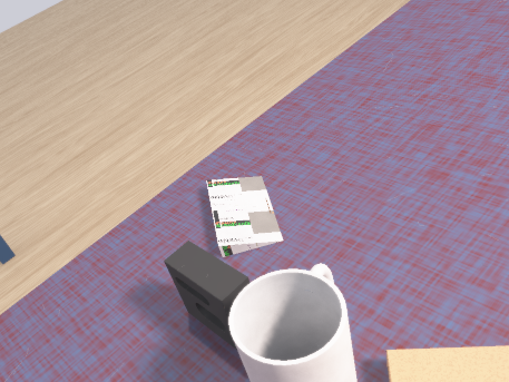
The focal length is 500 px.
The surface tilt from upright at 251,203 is 75 degrees.
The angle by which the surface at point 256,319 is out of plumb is 0 degrees.
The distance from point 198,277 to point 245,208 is 18 centimeters.
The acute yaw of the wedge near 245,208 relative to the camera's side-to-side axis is 79 degrees.
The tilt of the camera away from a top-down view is 52 degrees.
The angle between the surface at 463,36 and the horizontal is 0 degrees.
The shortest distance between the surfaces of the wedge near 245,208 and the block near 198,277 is 5 centimeters.
